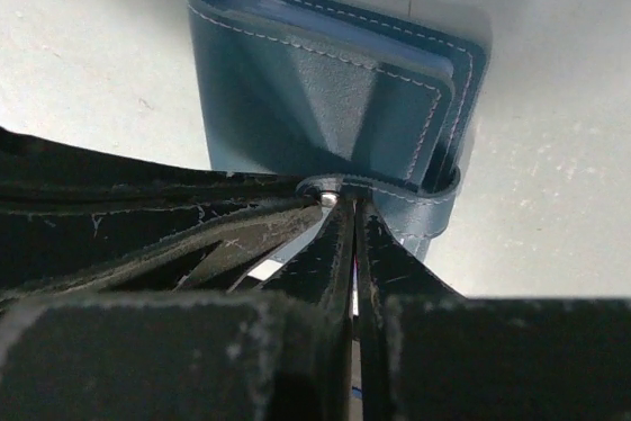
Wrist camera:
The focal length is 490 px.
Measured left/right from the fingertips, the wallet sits 0.4 centimetres to the left.
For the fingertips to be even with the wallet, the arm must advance 0.7 centimetres.
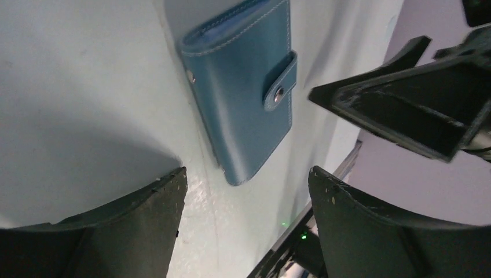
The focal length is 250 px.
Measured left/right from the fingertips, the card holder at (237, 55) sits 0.3 centimetres to the left.
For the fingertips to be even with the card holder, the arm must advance 2.7 centimetres.
